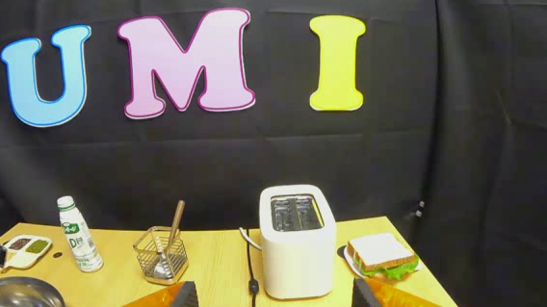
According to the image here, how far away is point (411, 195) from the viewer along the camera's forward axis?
1.01m

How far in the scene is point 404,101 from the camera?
0.91 m

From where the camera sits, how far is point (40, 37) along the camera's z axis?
0.65 meters

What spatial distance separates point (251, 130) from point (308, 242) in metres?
0.46

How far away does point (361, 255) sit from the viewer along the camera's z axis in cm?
55.2

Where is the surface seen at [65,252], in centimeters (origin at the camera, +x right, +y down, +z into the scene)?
(-54.9, 30.0, 64.4)

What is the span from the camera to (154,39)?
737mm

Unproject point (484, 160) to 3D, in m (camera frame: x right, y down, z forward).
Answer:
(0.647, 0.026, 0.791)

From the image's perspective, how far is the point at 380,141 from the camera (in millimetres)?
930

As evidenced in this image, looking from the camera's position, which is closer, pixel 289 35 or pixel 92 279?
pixel 92 279

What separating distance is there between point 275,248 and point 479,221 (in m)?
0.74

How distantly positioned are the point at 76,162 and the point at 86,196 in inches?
4.96

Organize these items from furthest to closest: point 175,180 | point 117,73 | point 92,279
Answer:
point 175,180, point 117,73, point 92,279

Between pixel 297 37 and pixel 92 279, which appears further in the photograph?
pixel 297 37

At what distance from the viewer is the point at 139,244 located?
57.3 cm

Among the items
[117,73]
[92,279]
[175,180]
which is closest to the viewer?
[92,279]

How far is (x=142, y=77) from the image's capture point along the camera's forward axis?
2.485 ft

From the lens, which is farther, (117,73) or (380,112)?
(380,112)

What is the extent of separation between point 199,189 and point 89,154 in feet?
1.15

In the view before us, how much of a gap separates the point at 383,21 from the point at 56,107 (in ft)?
3.34

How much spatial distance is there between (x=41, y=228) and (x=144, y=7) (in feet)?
2.70

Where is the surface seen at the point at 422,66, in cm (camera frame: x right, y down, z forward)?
(48.6, -31.9, 89.3)

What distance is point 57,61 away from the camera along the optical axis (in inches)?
27.13
